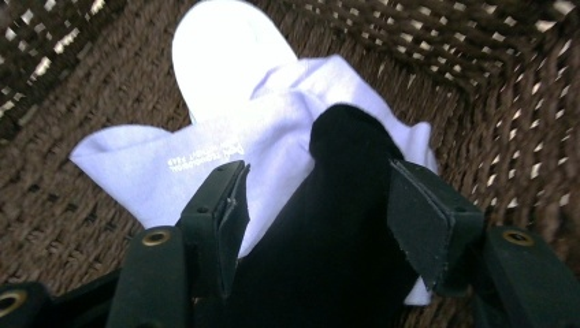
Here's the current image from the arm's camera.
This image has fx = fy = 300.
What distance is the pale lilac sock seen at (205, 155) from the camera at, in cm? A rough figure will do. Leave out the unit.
17

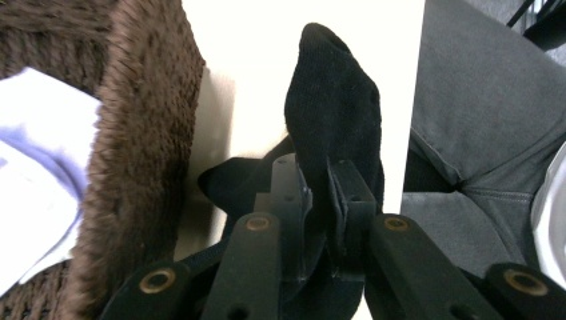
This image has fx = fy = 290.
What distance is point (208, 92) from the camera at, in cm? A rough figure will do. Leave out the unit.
22

